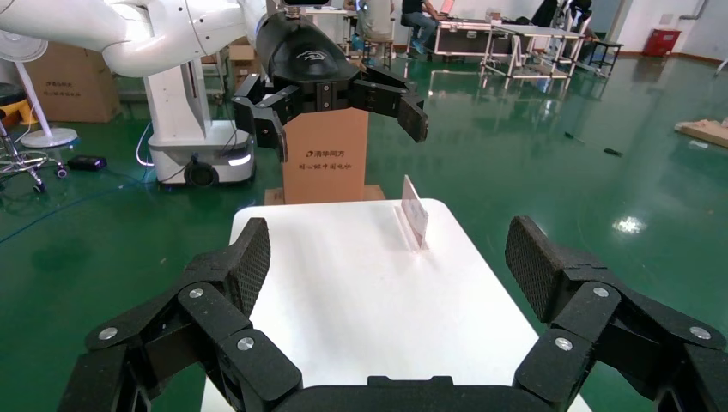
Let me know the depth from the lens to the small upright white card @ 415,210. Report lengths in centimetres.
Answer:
87.2 centimetres, roughly.
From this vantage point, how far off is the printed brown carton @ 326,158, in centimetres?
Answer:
Approximately 158.1 centimetres.
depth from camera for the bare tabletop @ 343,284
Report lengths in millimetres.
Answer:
Estimated at 741 millimetres.
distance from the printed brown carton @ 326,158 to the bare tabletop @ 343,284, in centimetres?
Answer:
About 92.4 centimetres, straight-line.
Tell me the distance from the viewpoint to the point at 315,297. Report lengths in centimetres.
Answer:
Approximately 71.2 centimetres.
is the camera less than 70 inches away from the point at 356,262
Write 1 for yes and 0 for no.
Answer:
1
